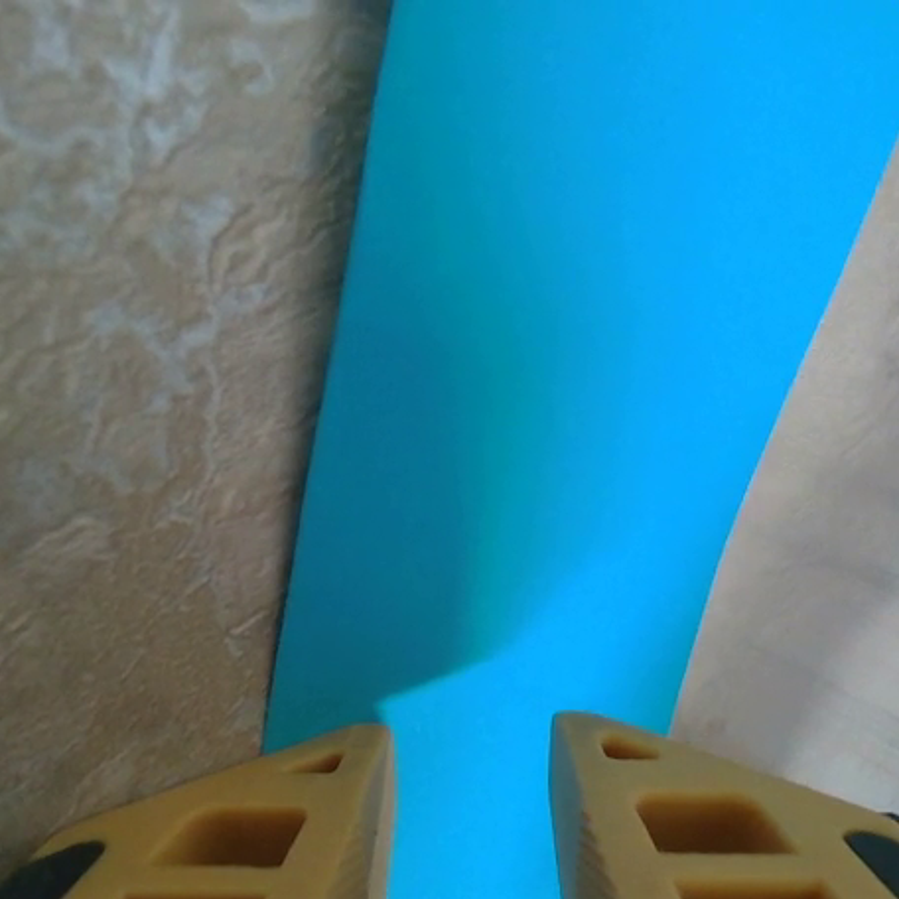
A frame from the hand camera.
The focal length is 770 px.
What is the current distance between the fingertips and the blue sheet near column 616, row 196? No need to be exact.
=> roughly 7 cm
